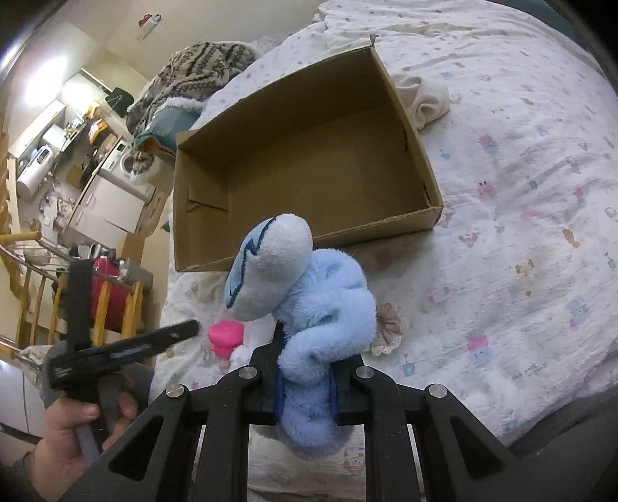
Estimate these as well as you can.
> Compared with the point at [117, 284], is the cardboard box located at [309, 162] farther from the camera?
No
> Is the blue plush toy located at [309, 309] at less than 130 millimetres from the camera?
Yes
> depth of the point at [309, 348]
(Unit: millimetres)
Close to 76 millimetres.
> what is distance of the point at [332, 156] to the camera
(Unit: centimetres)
The point at [332, 156] sits about 27.4 centimetres away.
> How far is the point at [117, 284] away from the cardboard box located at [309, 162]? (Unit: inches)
62.0 inches or so.
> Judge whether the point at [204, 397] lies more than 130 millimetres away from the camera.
No
